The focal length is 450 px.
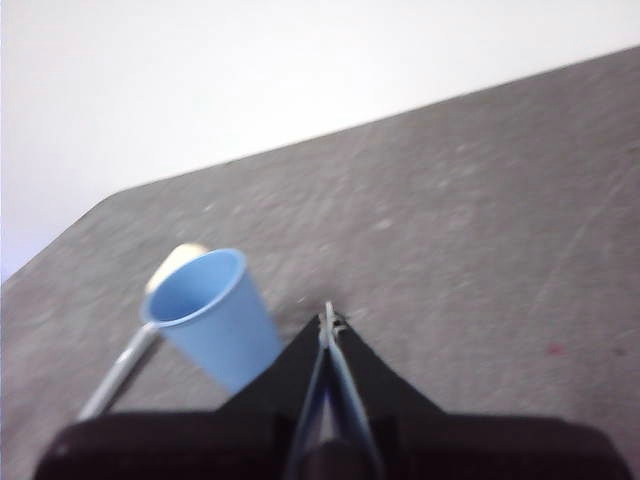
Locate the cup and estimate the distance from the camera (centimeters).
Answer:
[212,312], 30.9 centimeters

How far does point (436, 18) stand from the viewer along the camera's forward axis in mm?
642

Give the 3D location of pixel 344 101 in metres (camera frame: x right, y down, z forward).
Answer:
(0.028, -0.230, 0.756)

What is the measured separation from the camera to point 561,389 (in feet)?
0.91

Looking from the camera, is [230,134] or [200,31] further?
[230,134]

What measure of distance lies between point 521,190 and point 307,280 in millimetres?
234

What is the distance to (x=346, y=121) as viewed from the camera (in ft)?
2.55

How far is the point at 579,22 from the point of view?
1.966ft

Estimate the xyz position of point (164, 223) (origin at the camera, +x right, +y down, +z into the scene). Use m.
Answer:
(-0.277, -0.026, 0.765)

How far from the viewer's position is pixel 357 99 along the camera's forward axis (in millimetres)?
748

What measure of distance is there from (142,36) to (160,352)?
0.56 metres

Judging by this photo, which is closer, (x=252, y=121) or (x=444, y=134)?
(x=444, y=134)

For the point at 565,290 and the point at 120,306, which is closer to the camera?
the point at 565,290

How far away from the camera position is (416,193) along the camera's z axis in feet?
1.73

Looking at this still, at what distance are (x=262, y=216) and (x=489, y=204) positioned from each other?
1.037ft

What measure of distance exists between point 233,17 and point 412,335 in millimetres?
592

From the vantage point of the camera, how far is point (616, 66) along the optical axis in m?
0.58

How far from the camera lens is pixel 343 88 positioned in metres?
0.74
